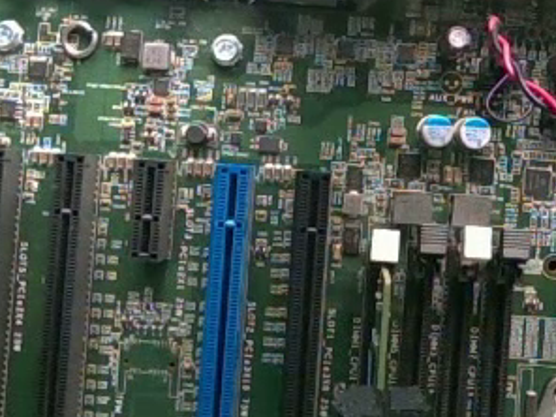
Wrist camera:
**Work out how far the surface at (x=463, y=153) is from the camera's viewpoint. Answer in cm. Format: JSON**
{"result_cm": 18.9}

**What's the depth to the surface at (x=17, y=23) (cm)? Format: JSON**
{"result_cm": 19.8}

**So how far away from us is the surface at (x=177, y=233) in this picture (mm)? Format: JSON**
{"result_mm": 198}

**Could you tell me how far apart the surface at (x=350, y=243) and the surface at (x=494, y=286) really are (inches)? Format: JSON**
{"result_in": 1.5}

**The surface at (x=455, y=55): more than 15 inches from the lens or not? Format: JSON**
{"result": false}

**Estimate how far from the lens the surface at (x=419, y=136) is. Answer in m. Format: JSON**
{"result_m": 0.188}

